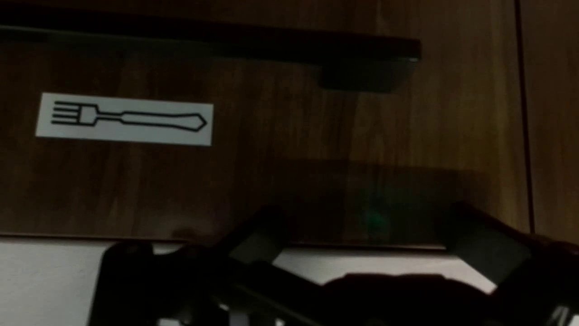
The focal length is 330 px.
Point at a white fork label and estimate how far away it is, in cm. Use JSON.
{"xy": [124, 118], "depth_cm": 14.3}
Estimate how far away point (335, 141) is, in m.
0.15
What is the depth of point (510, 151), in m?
0.16
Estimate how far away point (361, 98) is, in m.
0.15
